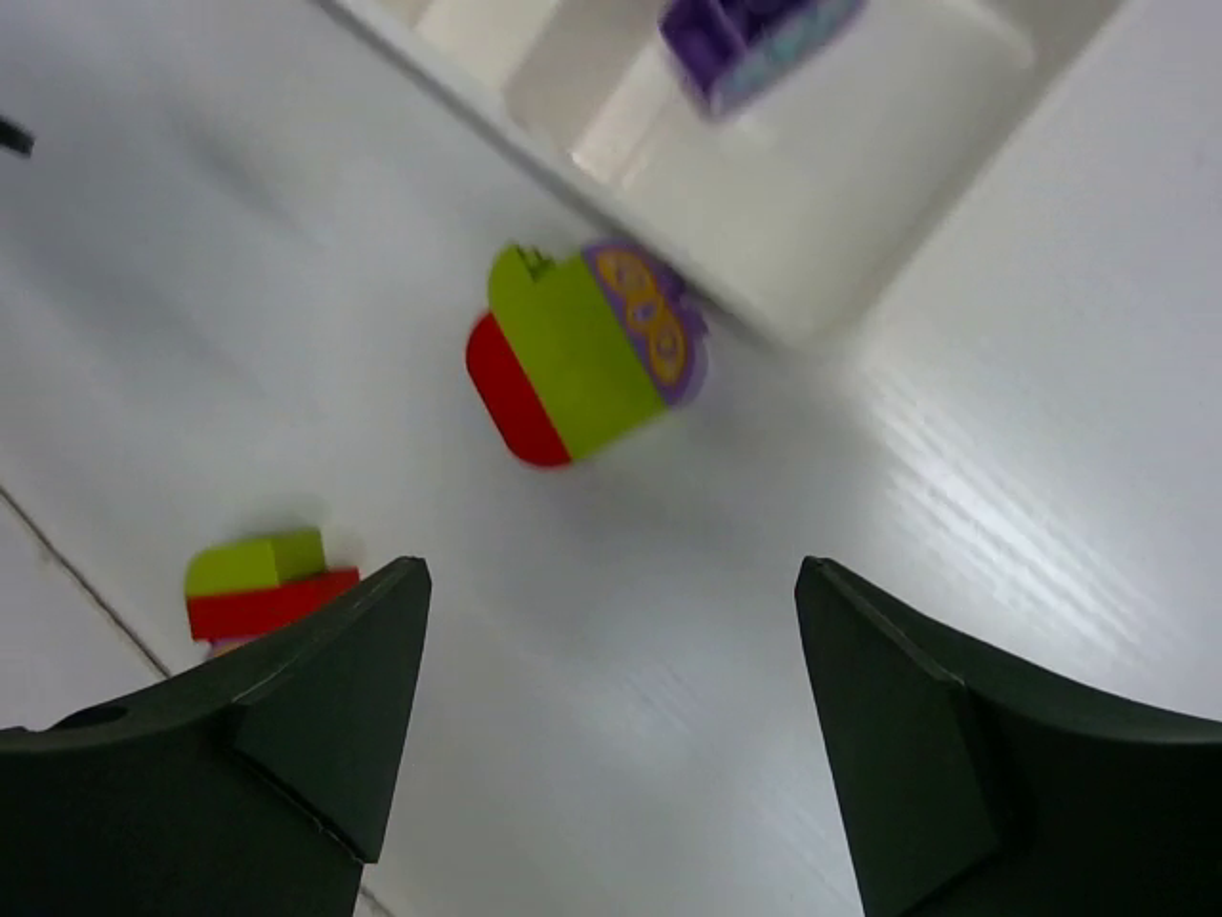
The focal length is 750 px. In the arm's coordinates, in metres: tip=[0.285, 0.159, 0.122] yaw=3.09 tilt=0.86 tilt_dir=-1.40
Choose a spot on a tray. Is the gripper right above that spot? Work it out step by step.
Tray: at (841, 170)
Going straight down, the gripper lands at: (707, 517)
Gap right in the picture ~ 0.049 m
Gap up in the picture ~ 0.124 m
Picture right, in the arm's axes = (cos(yaw), sin(yaw)) = (cos(3.09), sin(3.09)) = (-0.999, 0.052)
Picture up, in the arm's axes = (-sin(yaw), cos(yaw)) = (-0.052, -0.999)
Move = gap right * picture right + gap up * picture up = 0.049 * (-0.999, 0.052) + 0.124 * (-0.052, -0.999) = (-0.055, -0.121) m
Goal = tip + move = (0.285, 0.159) + (-0.055, -0.121) = (0.230, 0.038) m
Distance to move = sqrt((-0.055)**2 + (-0.121)**2) = 0.133 m
Lined up (within 0.02 m)? 0.133 >= 0.02, so no
